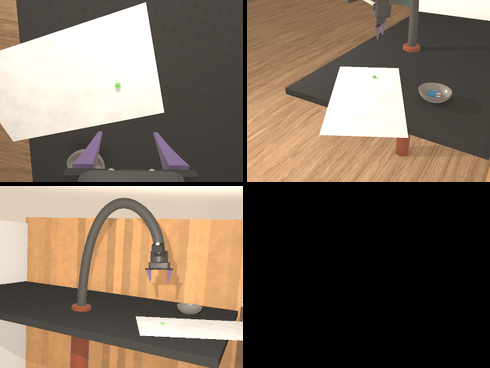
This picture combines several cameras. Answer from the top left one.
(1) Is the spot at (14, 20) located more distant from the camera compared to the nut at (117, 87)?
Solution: yep
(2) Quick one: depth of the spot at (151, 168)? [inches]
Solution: Close to 16.2in.
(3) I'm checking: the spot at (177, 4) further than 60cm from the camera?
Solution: nope
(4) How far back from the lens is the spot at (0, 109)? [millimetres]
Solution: Estimated at 364mm.
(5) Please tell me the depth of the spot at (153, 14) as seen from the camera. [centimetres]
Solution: It's 25.4cm away.
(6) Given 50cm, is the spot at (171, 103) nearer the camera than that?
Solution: yep
